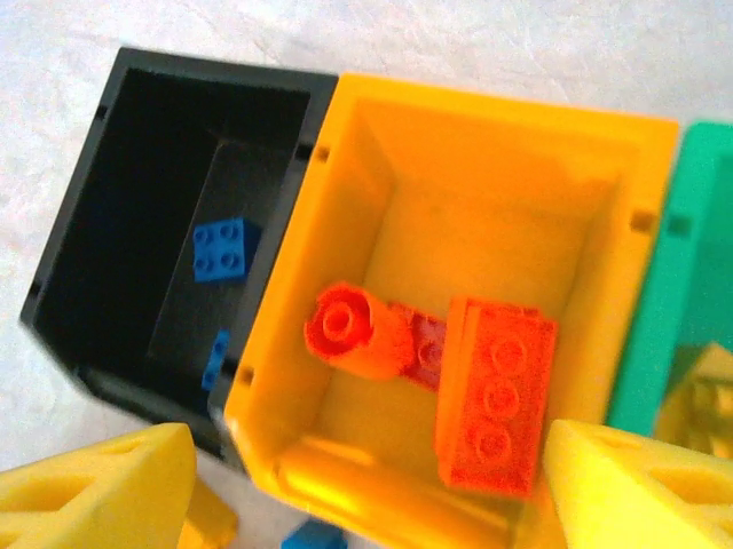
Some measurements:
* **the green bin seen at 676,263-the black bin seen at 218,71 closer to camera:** The green bin.
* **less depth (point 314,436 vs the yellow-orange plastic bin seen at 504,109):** The yellow-orange plastic bin seen at 504,109.
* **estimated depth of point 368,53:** 26.7cm.
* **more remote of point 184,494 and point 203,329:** Point 203,329.
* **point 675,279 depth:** 13.2cm.
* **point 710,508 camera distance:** 5.9cm.
